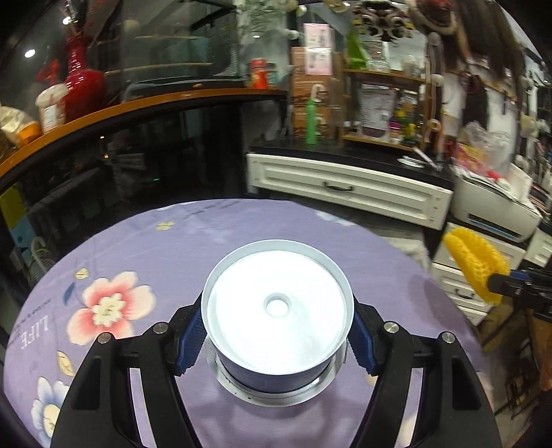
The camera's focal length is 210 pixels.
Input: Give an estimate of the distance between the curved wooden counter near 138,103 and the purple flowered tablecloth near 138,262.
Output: In the real scene, the curved wooden counter near 138,103 and the purple flowered tablecloth near 138,262 are separated by 0.420 m, point to point.
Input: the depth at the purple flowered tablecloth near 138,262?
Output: Measured from the camera, the purple flowered tablecloth near 138,262 is 0.296 m away.
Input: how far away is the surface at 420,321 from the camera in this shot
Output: From the look of it, the surface at 420,321 is 0.187 m from the camera.
